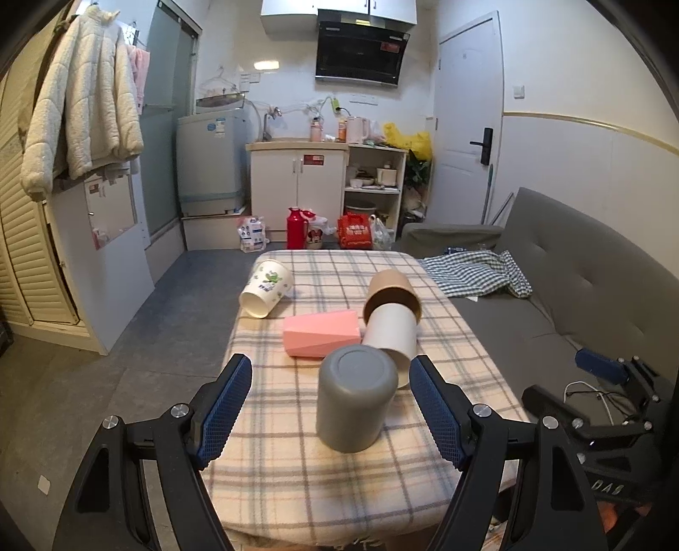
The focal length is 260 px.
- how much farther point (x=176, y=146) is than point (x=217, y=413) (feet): 4.5
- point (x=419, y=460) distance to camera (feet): 0.7
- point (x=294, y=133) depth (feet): 6.4
